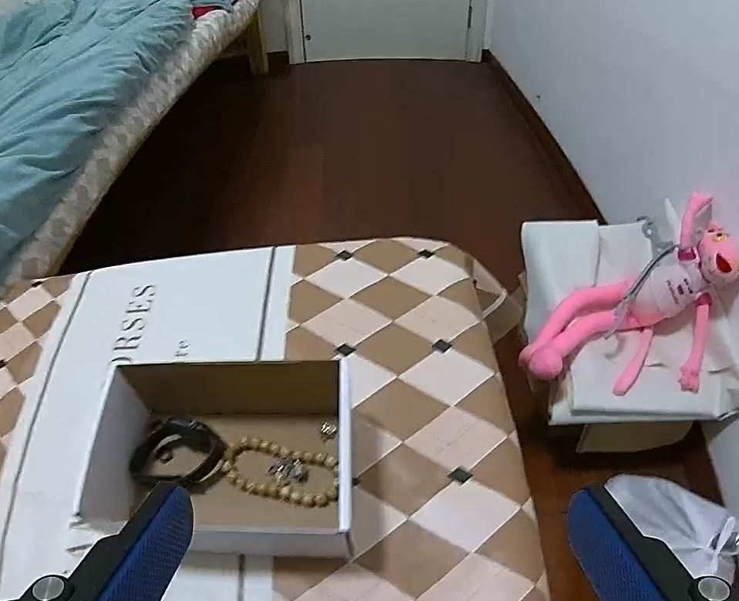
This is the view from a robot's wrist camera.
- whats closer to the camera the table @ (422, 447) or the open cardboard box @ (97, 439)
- Looks like the open cardboard box.
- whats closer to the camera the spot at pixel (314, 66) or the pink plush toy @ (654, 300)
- Looks like the pink plush toy @ (654, 300).
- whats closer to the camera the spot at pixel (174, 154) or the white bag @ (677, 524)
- Looks like the white bag @ (677, 524).
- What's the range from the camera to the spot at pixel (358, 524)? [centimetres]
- Approximately 30.2 cm.
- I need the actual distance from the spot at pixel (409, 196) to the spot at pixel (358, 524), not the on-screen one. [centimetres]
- The distance is about 112.4 cm.
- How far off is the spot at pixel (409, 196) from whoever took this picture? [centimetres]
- Estimated at 132.6 cm.
